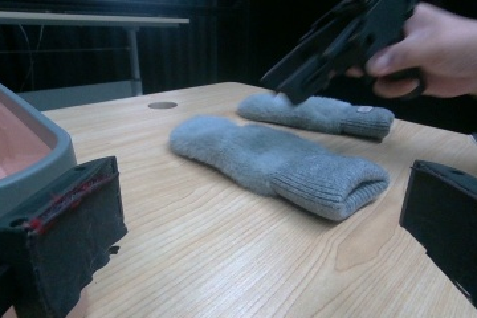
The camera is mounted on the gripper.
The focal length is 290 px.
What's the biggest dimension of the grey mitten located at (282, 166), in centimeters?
20.8 cm or so.
